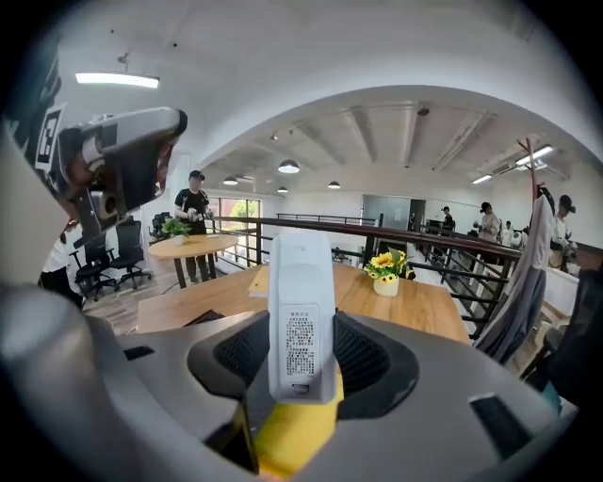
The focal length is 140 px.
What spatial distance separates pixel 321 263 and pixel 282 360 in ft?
0.24

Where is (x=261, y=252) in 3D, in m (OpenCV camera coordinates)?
(-0.523, 0.142, 1.765)

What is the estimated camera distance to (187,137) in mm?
2032

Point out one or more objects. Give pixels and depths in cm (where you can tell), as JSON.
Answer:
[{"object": "white remote control", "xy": [301, 320], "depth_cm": 8.9}, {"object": "yellow container", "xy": [290, 435]}]

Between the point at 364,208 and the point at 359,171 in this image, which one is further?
the point at 364,208

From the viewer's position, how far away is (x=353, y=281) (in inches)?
27.29

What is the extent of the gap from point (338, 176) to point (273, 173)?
282.1 cm

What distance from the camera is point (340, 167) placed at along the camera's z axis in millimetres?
5484

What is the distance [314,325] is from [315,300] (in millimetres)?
17

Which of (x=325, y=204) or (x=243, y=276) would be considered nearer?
(x=243, y=276)

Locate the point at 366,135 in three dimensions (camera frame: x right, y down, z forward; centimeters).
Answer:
(180.2, -298.5, 321.6)

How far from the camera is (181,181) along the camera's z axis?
7.866 ft

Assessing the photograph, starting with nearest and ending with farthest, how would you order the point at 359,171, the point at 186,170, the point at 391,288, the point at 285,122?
1. the point at 391,288
2. the point at 285,122
3. the point at 186,170
4. the point at 359,171

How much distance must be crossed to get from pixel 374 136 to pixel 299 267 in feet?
15.74

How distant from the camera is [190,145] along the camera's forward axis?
2.13 metres

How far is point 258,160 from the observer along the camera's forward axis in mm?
4694

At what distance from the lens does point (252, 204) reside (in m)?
6.67

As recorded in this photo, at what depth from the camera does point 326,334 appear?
8.6 centimetres
